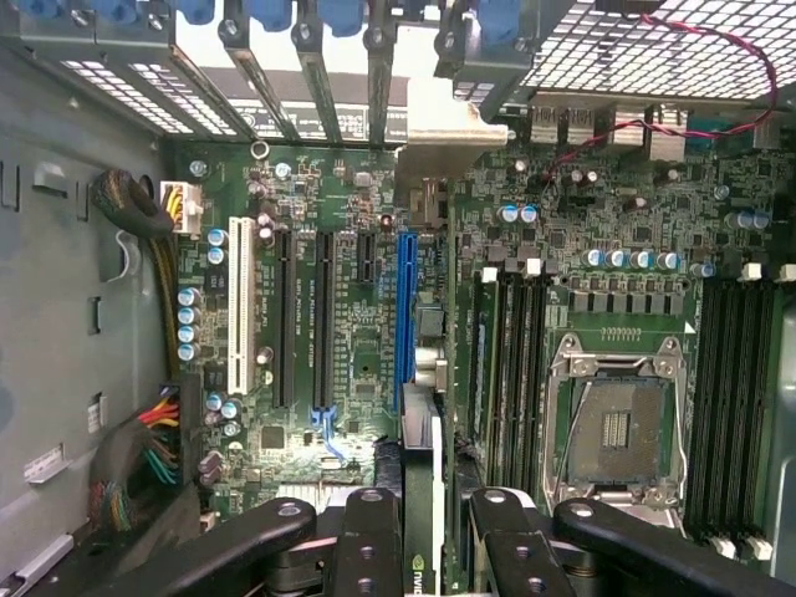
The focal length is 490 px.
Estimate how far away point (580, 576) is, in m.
0.093
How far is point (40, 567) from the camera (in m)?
0.155
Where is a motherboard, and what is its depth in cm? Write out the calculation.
Location: (617, 292)
Edge pixels: (181, 323), (771, 348)
Size in the image = √((771 − 181)² + (348 − 323)²) = 591 px
Actual size ≈ 31.0 cm
Distance = focal length × actual size ÷ size in the image = 490 × 31.0 ÷ 591 = 25.7 cm
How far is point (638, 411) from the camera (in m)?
0.261
